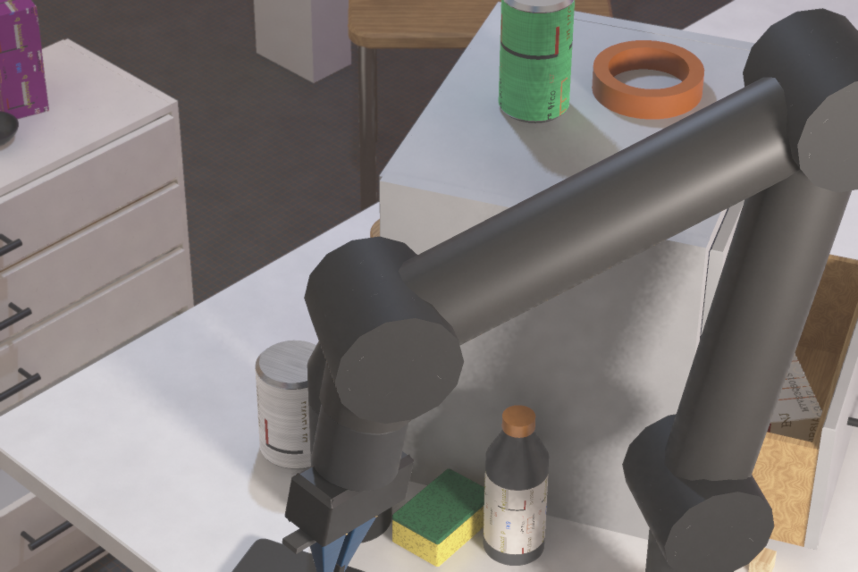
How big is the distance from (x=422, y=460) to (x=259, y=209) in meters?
1.836

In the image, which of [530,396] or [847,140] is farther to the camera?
[530,396]

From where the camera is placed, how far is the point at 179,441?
2083 mm

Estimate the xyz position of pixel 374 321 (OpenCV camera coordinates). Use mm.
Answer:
(-38, 25, 1469)

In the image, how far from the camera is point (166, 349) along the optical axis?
220.2cm

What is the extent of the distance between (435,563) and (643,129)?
44.6 centimetres

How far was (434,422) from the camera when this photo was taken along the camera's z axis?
198.0cm

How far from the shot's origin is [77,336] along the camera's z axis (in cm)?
301.1

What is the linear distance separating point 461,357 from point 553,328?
14.75 inches

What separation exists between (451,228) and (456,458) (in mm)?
268

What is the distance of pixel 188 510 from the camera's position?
78.80 inches

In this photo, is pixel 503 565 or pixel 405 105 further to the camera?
pixel 405 105

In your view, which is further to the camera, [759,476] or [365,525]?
[759,476]

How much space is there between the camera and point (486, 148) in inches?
74.02

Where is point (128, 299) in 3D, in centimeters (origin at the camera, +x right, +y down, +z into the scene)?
(-44.2, 2.0, 305.8)

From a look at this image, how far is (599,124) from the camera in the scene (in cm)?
191.4

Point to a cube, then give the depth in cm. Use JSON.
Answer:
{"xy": [763, 561], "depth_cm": 192.2}

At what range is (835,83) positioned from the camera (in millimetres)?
1461
